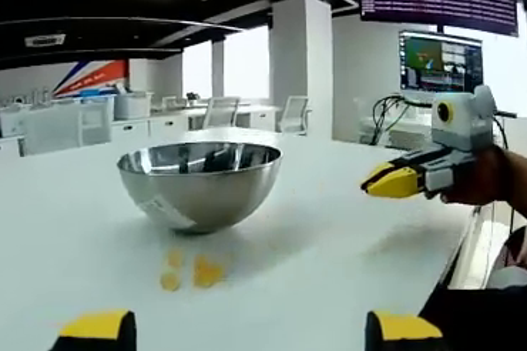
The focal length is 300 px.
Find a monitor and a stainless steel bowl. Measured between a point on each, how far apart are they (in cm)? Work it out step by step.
Monitor: at (436, 62), depth ≈ 87.7 cm
Stainless steel bowl: at (195, 186), depth ≈ 27.7 cm
Gap across the image ≈ 81.1 cm
Depth gap = 87.7 − 27.7 = 60.0 cm
Straight-line distance = √(gap across the image² + depth gap²) = √(81.1² + 60.0²) = 100.9 cm
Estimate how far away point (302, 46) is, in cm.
436.1
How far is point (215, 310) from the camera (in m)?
0.219
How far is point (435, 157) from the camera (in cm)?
32.3
